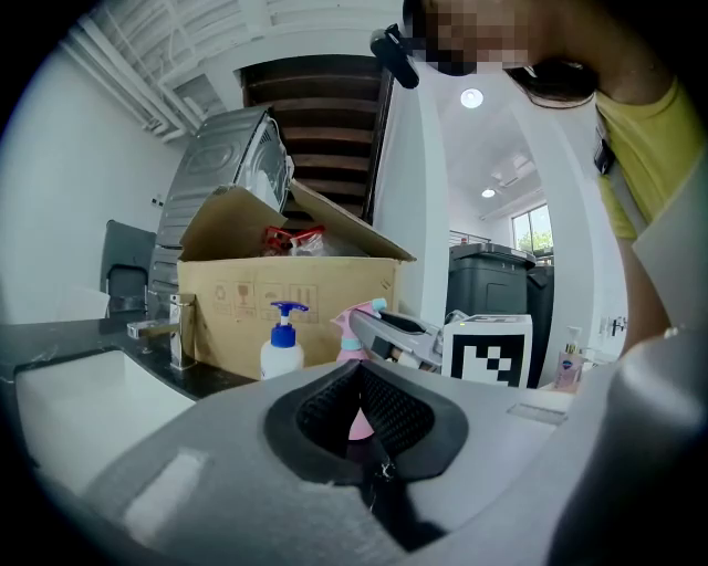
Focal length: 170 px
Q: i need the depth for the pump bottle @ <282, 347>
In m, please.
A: ~0.180 meters
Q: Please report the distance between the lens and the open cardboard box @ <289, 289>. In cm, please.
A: ~27.7 centimeters
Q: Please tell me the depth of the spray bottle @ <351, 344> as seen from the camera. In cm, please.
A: ~22.3 centimeters
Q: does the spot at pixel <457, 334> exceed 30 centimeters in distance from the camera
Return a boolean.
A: False
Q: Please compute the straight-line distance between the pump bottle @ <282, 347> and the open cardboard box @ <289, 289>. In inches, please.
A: ~4.7 inches
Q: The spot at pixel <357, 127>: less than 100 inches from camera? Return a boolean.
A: True
